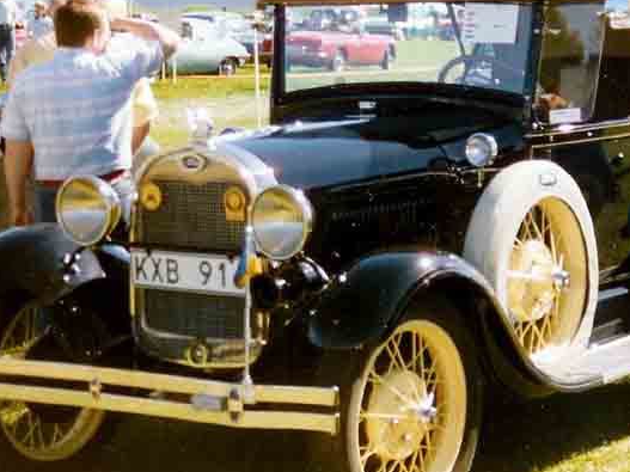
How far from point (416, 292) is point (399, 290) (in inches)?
2.5

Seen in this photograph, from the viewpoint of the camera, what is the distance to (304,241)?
408cm

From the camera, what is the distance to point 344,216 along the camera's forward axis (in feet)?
14.8

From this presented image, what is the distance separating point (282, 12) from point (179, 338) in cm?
184

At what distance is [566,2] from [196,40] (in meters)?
22.1

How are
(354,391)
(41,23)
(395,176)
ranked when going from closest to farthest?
(354,391), (395,176), (41,23)

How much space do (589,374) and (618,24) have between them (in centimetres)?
201

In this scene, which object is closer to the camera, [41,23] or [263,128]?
[263,128]

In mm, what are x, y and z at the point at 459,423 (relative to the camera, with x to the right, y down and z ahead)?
(477, 619, 4359)

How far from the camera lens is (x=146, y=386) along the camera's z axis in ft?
12.7

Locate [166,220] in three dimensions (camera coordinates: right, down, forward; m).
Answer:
(-0.49, -0.05, 4.38)

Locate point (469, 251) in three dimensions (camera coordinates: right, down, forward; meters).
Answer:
(0.53, 0.05, 4.57)

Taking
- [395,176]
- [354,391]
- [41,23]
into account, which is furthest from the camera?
[41,23]

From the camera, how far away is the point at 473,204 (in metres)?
4.86

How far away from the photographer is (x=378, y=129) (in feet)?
16.1

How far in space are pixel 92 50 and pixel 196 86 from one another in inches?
706

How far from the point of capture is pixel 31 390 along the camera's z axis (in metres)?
4.11

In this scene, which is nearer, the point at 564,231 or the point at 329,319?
the point at 329,319

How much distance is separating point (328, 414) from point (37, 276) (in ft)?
4.12

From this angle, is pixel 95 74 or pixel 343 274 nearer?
pixel 343 274

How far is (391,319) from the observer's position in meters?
3.89

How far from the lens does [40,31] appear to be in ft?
68.0

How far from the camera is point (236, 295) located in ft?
13.9
